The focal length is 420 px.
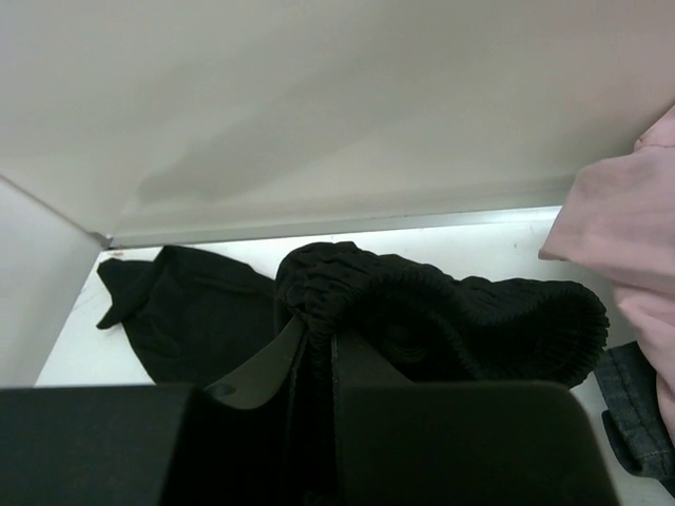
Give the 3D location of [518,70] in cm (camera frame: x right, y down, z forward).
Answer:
(15.8, -16.5, 36.3)

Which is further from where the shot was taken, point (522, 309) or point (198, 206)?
point (198, 206)

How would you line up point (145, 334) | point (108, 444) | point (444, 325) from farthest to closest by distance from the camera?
point (145, 334) > point (444, 325) > point (108, 444)

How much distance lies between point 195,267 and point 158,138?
0.689 feet

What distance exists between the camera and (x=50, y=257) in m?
0.80

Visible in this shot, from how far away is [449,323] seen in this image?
0.466 ft

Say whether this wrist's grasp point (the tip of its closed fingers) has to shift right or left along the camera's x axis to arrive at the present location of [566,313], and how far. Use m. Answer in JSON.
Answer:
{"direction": "right", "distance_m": 0.090}

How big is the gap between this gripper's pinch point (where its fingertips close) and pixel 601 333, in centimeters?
10.2

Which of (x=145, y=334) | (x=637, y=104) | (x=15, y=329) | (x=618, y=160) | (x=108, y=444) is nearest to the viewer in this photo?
(x=108, y=444)

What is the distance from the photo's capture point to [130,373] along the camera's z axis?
0.63 m

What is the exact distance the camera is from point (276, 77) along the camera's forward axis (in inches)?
16.39

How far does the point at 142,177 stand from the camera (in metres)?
0.63

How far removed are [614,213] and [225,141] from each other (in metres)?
0.42

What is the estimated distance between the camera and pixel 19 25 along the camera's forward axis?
414 millimetres

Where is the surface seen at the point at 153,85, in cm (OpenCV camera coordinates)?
(-20.6, -19.0, 45.6)

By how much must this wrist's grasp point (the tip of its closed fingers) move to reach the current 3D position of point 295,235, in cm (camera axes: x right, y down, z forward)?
(-6.3, -5.2, 50.3)

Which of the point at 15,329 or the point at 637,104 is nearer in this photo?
the point at 637,104

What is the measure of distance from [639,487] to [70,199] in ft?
2.93

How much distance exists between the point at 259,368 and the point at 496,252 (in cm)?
47.5

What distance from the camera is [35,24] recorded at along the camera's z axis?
0.41 metres

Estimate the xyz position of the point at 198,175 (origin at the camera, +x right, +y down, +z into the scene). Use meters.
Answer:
(-0.203, -0.118, 0.599)

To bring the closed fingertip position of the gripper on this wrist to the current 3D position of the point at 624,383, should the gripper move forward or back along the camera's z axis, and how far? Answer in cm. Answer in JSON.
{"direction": "forward", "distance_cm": 10.4}

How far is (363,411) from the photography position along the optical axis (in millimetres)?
32

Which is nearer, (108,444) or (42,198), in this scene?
(108,444)

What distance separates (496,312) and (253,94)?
1.254 ft

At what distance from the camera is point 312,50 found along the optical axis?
0.38 meters

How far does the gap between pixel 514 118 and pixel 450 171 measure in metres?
0.10
